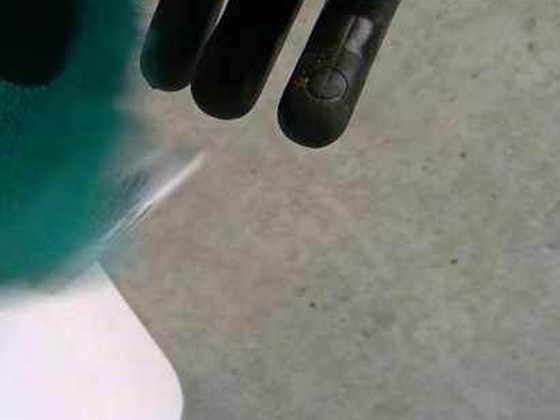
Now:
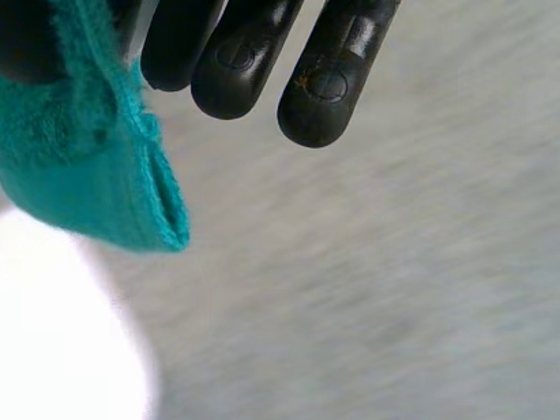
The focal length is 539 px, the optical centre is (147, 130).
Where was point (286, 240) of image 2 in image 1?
[280, 258]
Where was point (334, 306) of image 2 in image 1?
[326, 311]
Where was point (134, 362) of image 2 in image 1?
[163, 372]
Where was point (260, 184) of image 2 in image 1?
[253, 213]
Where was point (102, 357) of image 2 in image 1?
[135, 367]
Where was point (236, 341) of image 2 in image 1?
[248, 348]
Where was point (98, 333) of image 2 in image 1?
[130, 347]
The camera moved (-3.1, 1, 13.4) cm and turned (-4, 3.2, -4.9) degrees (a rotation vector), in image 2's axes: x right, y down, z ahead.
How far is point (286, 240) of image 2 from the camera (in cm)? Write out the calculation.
Match in image 1: (280, 258)
Lens distortion: small
Corrected for the turn = (280, 258) rotated by (4, -3.2, 4.9) degrees = (237, 227)
Disparity in x = 237 − 286 = -49 px
Pixels from centre = 237 − 147 = 90 px
Depth = (focal length × move right − pixels from centre × move ahead) ÷ disparity = (539 × (-3.1) − 90 × 13.4) ÷ (-49) = (-1670.9 − 1206) ÷ (-49) = -2876.9 ÷ (-49) = 58.7 cm
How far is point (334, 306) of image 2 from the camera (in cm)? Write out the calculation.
Match in image 1: (326, 311)
Lens distortion: small
Corrected for the turn = (326, 311) rotated by (4, -3.2, 4.9) degrees = (276, 280)
Disparity in x = 276 − 334 = -58 px
Pixels from centre = 276 − 147 = 129 px
Depth = (focal length × move right − pixels from centre × move ahead) ÷ disparity = (539 × (-3.1) − 129 × 13.4) ÷ (-58) = (-1670.9 − 1728.6) ÷ (-58) = -3399.5 ÷ (-58) = 58.6 cm
